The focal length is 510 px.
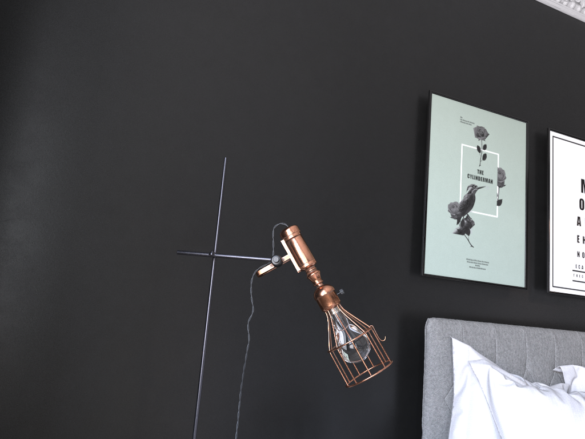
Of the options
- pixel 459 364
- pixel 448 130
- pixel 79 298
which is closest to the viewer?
pixel 79 298

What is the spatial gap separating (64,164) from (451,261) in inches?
80.4

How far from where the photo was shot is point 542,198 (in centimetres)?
329

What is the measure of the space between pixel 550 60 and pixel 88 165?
10.1ft

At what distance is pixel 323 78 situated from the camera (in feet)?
8.87

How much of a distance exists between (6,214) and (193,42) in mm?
1144

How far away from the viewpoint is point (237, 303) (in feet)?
7.75

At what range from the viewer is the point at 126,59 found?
2.28m

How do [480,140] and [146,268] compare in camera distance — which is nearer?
[146,268]

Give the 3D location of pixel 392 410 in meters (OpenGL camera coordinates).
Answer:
(0.52, -0.94, -2.64)

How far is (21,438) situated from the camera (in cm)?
195

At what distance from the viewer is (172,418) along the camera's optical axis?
2184 mm

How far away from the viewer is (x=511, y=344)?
2.81 m

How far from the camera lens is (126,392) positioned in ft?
6.95

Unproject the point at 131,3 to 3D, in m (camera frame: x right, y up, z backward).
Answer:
(-0.74, 1.04, -2.32)

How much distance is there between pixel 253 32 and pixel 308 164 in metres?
0.72

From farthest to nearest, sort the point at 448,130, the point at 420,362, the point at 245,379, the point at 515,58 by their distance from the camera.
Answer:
the point at 515,58 → the point at 448,130 → the point at 420,362 → the point at 245,379

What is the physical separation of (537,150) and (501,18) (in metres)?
0.90

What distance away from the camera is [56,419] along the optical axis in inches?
78.8

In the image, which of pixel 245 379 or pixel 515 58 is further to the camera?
pixel 515 58

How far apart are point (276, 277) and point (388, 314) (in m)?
0.67

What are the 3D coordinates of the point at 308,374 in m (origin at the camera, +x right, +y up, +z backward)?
(0.08, -0.71, -2.47)

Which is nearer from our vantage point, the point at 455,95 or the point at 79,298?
the point at 79,298
